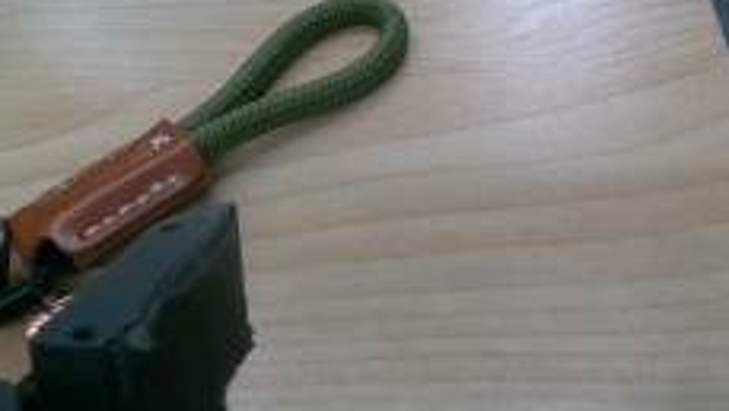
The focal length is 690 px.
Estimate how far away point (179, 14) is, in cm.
19.6
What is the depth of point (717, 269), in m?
0.130
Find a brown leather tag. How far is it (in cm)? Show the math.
Position in the image: (125, 192)
Opposite edges: (21, 257), (194, 150)
Span in the image = √((194 - 21)² + (257 - 150)²) = 203 px
Actual span ≈ 3.8 cm
Depth = focal length · actual span / span in the image = 690 · 3.8 / 203 = 12.9 cm
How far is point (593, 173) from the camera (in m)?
0.147
